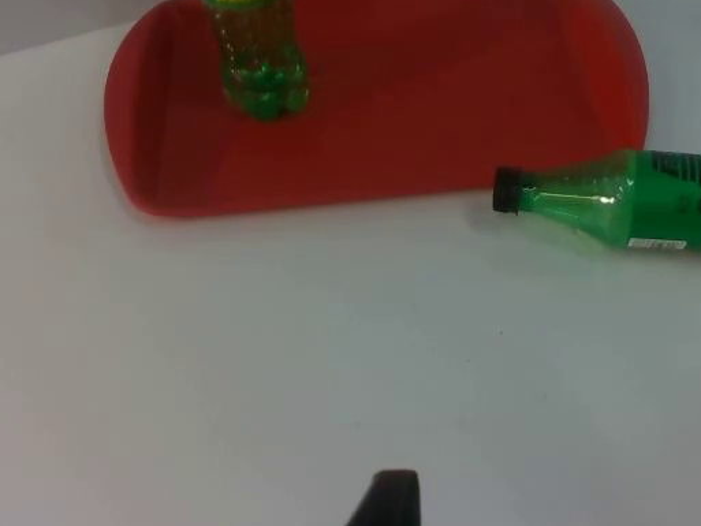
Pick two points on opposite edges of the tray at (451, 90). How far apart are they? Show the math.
Physical size: about 38.0 cm
Edges: (104, 116), (644, 65)
Size in pixels = sqrt((644 - 104)^2 + (116 - 65)^2) = 542 px
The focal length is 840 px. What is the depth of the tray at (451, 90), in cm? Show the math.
Depth = focal length * physical size / size in pixels = 840 * 38.0 / 542 = 58.9 cm
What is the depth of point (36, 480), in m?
0.43
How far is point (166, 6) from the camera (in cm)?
67.3
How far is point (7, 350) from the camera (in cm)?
48.4
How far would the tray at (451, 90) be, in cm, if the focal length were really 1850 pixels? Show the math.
Depth = focal length * physical size / size in pixels = 1850 * 38.0 / 542 = 129.7 cm
